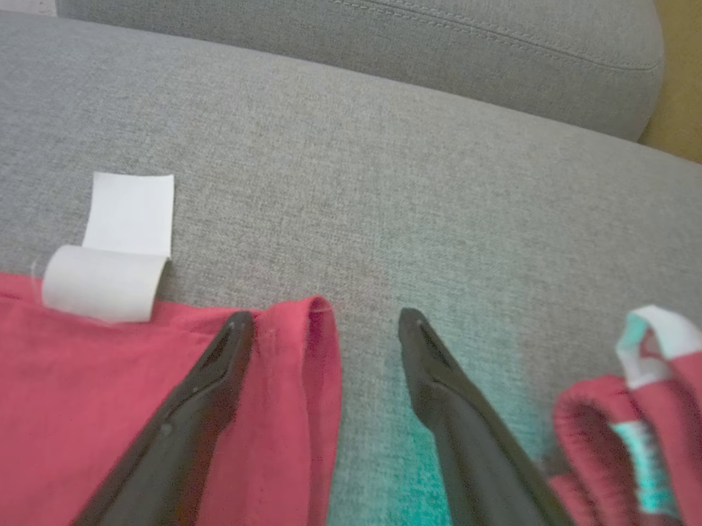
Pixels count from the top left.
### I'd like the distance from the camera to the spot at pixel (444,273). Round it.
Around 13 cm.

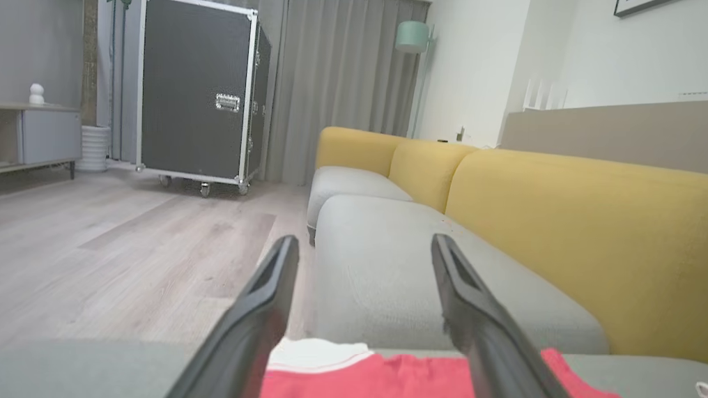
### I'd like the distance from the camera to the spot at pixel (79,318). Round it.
Around 94 cm.

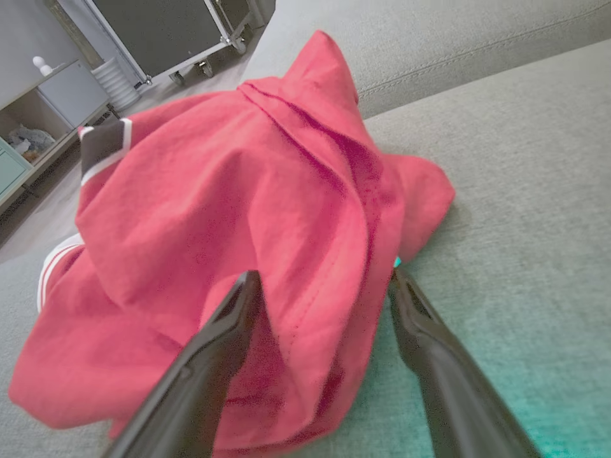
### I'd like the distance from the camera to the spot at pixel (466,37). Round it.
Around 35 cm.

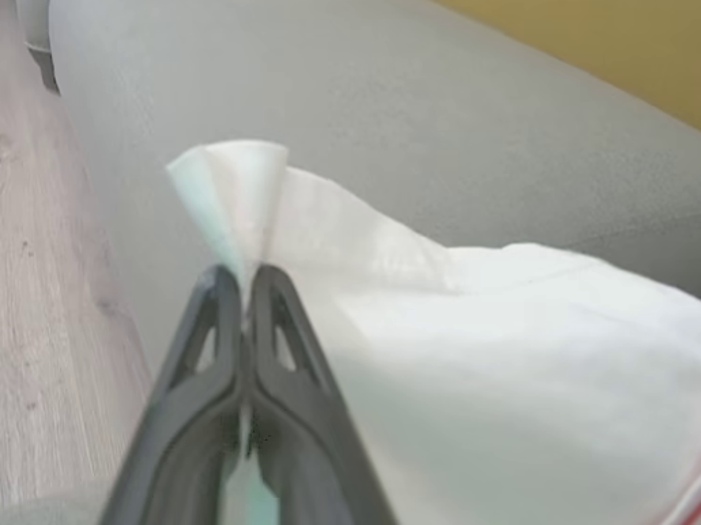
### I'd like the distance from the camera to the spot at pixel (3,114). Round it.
Around 135 cm.

